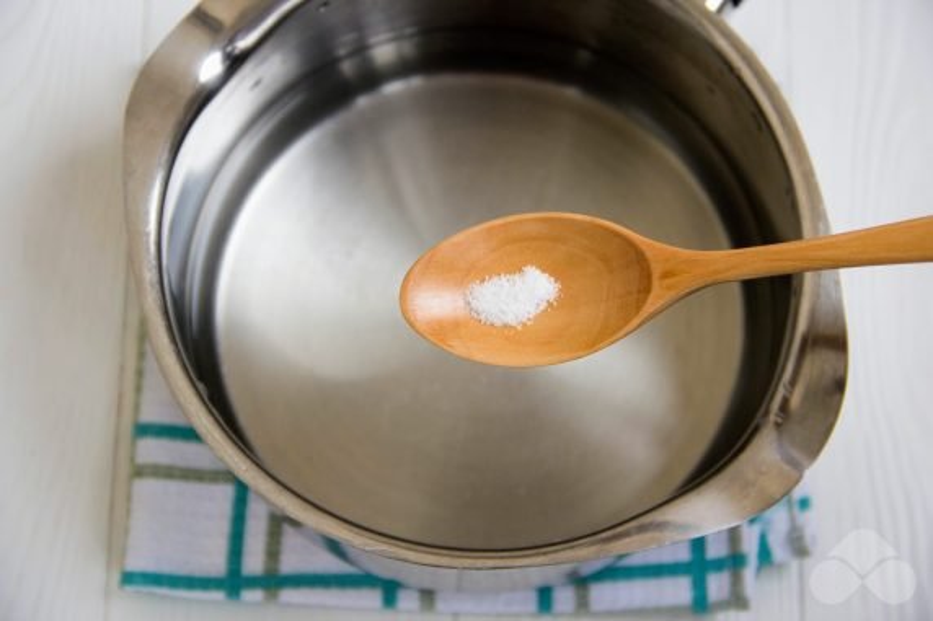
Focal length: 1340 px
Is the spoon bowl at (x=552, y=250) more than 8 cm wide, edge to edge?
1: No
2: Yes
Answer: 1
how long the spoon bowl at (x=552, y=250) is?
1: 31.3 cm
2: 14.7 cm
3: 6.9 cm
Answer: 3
What's the camera's distance to the pile of white salt?
1: 20.7 cm
2: 66.6 cm
3: 11.5 cm
4: 37.1 cm
Answer: 4
what depth is the spoon bowl at (x=552, y=250) at
1: 17.2 cm
2: 37.4 cm
3: 7.9 cm
4: 3.6 cm
Answer: 2
Okay, and how long is the pile of white salt?
1: 2.6 cm
2: 8.3 cm
3: 4.6 cm
Answer: 1
